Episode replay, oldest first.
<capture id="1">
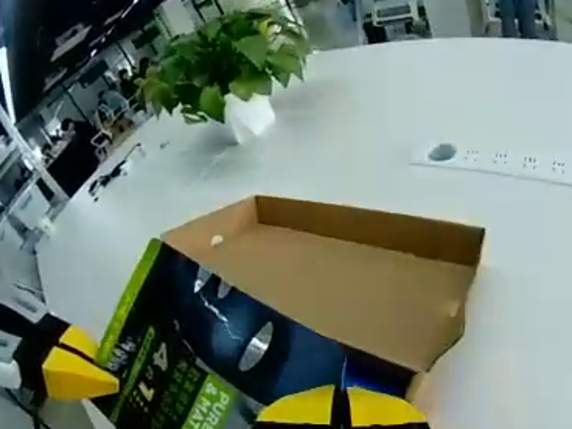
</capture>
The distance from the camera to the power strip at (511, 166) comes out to 13.8 inches.
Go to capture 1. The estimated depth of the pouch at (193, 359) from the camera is 5.7 inches.
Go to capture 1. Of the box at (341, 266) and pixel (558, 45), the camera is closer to the box at (341, 266).
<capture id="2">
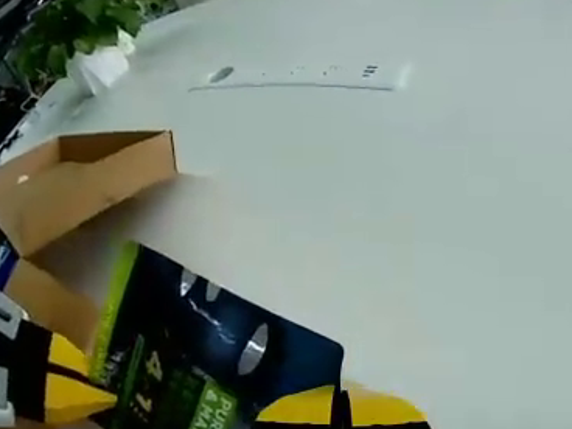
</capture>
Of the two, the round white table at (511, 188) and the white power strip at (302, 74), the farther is the white power strip.
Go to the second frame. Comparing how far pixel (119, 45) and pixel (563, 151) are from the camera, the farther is pixel (119, 45).
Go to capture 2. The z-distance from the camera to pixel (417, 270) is 6.7 inches.
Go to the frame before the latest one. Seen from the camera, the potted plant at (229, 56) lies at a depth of 22.8 inches.
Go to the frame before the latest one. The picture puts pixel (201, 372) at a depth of 5.5 inches.
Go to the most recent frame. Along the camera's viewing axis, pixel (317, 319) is 6.8 inches out.
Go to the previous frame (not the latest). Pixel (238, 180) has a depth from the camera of 24.7 inches.
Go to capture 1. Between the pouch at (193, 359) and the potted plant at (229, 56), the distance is 22.8 inches.
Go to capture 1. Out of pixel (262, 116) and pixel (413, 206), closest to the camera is pixel (413, 206).
